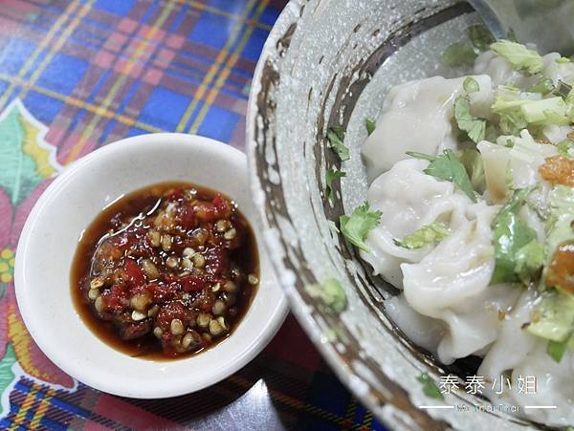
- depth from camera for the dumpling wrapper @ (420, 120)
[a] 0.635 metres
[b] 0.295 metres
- b
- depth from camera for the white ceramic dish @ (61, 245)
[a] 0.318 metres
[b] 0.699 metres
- a
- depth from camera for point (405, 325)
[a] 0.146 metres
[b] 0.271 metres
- b
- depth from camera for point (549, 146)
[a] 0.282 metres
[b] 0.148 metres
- a
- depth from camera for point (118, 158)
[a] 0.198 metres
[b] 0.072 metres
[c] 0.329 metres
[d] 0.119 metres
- c
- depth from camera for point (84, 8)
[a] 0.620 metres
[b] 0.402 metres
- b
